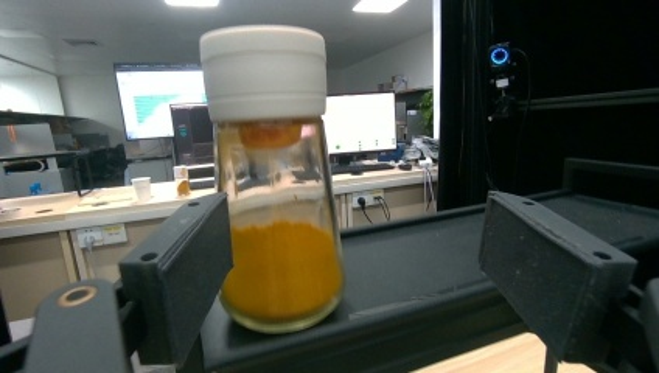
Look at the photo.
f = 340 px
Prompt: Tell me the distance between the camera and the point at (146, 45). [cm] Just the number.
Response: 476.3

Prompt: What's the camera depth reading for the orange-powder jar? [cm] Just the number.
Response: 13.5

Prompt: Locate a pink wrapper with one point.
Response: Not in view

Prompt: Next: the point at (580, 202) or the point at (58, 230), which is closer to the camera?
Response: point at (580, 202)

